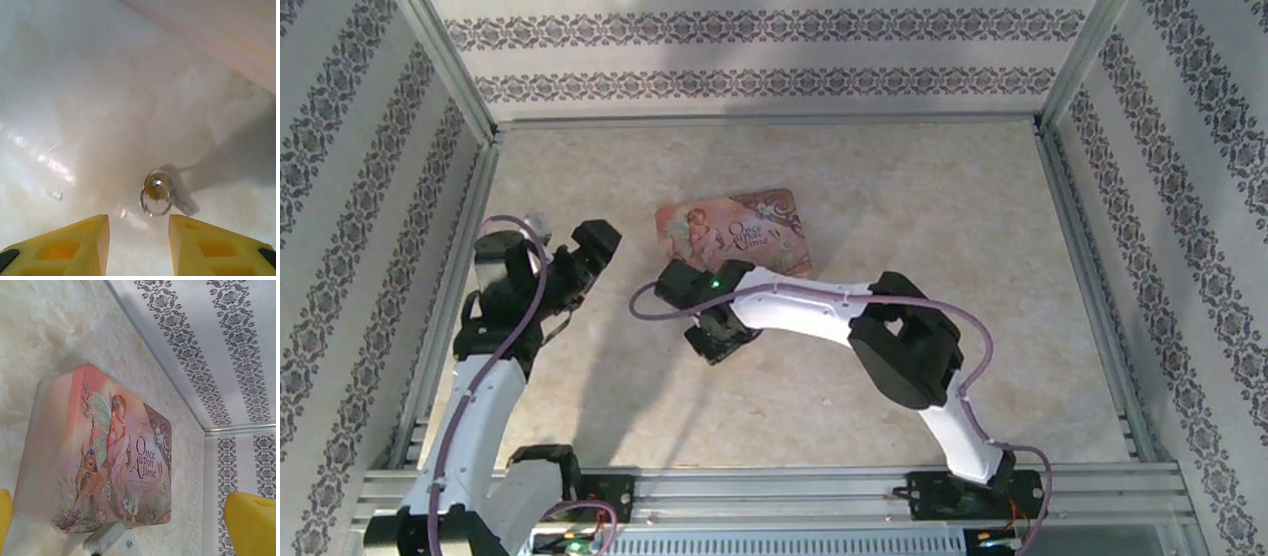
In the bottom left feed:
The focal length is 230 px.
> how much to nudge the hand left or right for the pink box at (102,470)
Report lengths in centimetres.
Left: 1.7 centimeters.
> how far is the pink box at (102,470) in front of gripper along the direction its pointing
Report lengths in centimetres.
13.3 centimeters.
